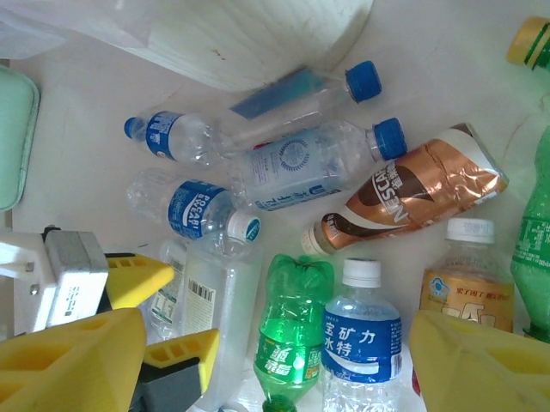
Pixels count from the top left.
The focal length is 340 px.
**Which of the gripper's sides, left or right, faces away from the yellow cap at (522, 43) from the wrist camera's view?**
left

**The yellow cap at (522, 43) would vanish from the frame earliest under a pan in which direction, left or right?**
left

